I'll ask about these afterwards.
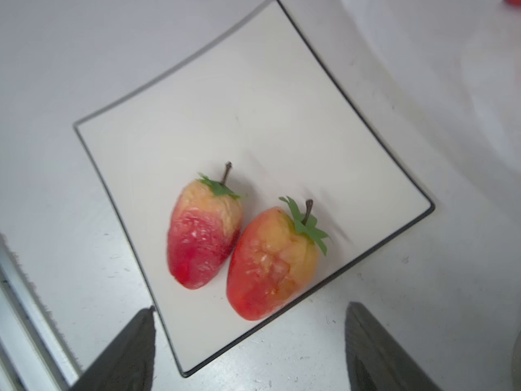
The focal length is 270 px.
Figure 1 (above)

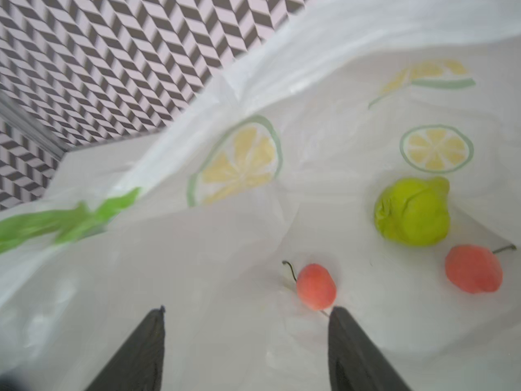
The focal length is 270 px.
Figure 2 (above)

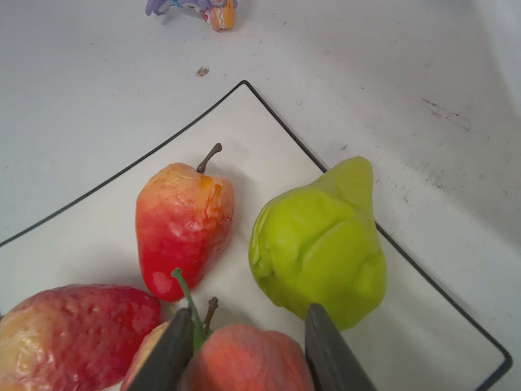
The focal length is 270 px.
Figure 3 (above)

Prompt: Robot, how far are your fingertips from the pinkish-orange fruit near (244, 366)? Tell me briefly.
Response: The gap is 2.4 cm.

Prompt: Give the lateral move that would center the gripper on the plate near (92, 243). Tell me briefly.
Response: Looks like 9.2 cm to the left.

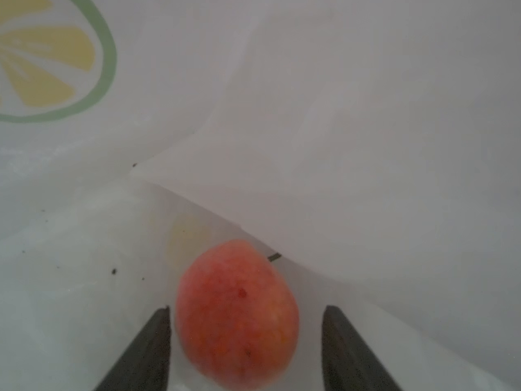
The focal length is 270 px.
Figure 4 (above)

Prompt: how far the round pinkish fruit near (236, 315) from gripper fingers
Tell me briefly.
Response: 1.2 cm.

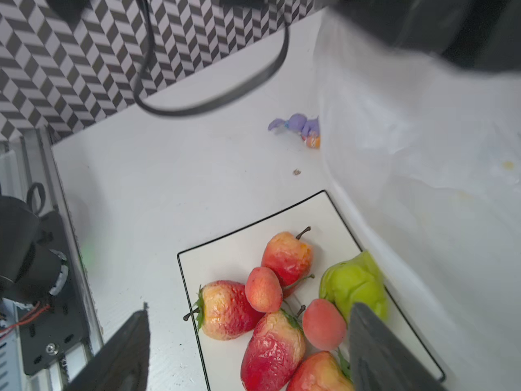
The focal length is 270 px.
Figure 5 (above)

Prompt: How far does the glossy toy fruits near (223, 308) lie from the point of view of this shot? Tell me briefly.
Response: Looks like 27.6 cm.

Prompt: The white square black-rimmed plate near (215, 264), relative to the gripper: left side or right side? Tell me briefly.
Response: From what I can see, left.

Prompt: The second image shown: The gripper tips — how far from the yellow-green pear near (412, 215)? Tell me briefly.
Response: About 23.2 cm from the yellow-green pear near (412, 215).

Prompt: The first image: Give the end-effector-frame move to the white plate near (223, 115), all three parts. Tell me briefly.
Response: 0.0 cm to the left, 1.1 cm up and 18.0 cm forward, gripper frame.

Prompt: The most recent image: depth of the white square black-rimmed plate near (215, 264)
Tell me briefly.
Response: Approximately 35.2 cm.

